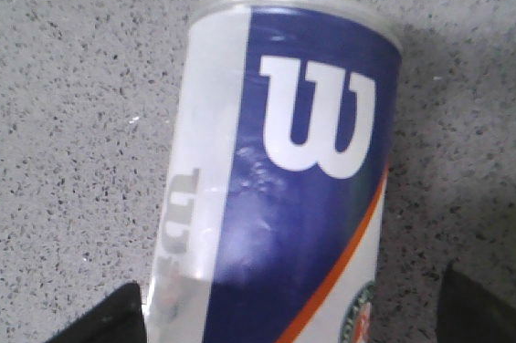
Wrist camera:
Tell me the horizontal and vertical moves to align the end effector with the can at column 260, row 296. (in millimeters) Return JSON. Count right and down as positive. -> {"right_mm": -9, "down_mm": -2}
